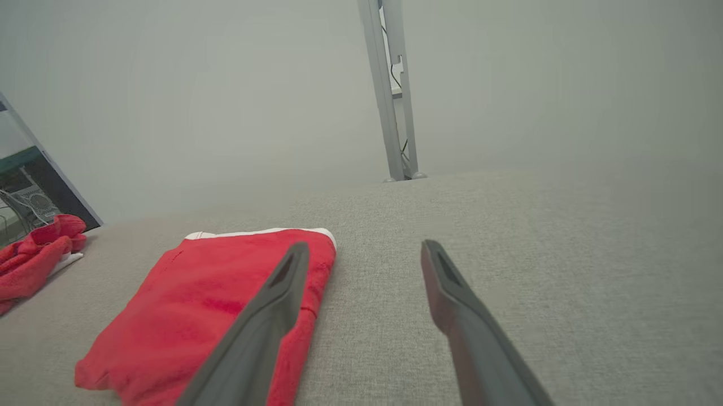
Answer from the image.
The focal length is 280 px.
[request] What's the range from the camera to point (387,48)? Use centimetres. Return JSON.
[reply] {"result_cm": 56.0}
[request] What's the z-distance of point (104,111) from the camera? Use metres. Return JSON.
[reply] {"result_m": 0.676}
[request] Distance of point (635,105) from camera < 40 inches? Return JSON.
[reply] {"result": true}
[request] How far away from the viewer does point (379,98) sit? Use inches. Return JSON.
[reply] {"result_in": 23.8}
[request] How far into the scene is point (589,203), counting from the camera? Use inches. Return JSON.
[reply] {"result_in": 10.3}
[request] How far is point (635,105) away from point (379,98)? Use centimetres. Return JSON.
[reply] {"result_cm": 50.2}
